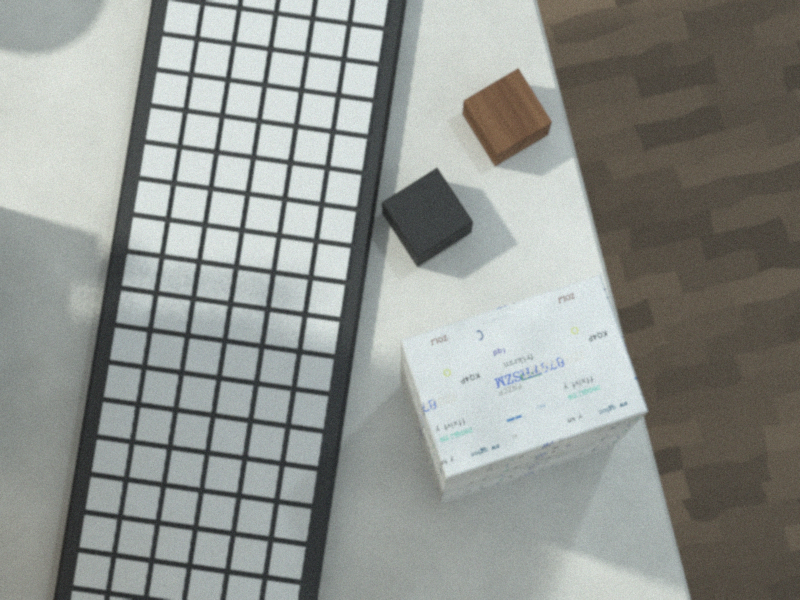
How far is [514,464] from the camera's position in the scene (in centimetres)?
116.5

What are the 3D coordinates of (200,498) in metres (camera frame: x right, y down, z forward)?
(-0.100, 0.099, 1.268)

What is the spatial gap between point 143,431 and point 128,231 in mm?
103

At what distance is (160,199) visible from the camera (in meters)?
1.287

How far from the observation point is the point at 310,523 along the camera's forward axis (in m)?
1.266

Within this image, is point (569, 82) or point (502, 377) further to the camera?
point (569, 82)

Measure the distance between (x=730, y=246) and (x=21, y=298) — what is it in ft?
2.871

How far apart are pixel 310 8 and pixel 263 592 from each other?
29.8 cm

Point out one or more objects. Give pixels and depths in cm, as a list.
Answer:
- keyboard (232, 301): 128.2 cm

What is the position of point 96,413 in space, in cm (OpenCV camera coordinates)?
(-15.2, 5.7, 127.4)

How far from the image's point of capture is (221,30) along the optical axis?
1299 millimetres

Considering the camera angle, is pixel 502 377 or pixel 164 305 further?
pixel 164 305

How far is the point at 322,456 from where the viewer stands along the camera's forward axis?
127.1cm

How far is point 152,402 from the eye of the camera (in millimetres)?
1272

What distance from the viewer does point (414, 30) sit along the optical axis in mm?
1317

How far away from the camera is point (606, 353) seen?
1111 millimetres

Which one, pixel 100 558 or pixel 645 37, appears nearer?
pixel 100 558

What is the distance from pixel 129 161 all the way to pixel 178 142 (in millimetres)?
27
